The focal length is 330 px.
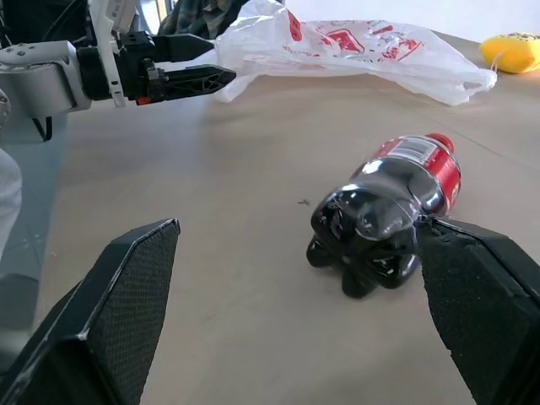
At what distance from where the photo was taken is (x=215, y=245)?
0.22m

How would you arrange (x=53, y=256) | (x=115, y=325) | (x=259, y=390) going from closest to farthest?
1. (x=115, y=325)
2. (x=259, y=390)
3. (x=53, y=256)

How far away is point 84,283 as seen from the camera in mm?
65

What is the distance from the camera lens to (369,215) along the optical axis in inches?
6.78

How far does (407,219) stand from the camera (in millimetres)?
172

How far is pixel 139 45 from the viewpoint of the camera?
284mm

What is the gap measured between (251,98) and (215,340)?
0.33 metres

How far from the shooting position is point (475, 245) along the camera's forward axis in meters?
0.07

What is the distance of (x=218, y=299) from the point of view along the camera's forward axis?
18.7cm

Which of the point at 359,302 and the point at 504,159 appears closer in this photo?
the point at 359,302

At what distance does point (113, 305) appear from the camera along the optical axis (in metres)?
0.06

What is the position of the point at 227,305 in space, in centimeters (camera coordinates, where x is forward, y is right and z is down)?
(18.3, -2.1, 5.7)

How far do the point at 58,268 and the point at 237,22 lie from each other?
37.5cm

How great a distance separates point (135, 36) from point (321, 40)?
10.21 inches

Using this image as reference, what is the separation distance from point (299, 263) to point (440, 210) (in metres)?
0.09

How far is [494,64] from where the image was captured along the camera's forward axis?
50.5 cm

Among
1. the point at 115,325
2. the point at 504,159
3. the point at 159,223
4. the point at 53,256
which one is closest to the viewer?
the point at 115,325

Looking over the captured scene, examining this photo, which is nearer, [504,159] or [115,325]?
[115,325]

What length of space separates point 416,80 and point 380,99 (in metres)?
0.05

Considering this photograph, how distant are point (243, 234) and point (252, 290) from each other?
0.05 meters

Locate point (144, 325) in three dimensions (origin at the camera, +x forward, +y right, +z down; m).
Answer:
(0.075, -0.027, 0.028)

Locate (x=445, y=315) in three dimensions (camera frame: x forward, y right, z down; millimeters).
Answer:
(82, 45, 28)

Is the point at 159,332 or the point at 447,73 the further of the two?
the point at 447,73
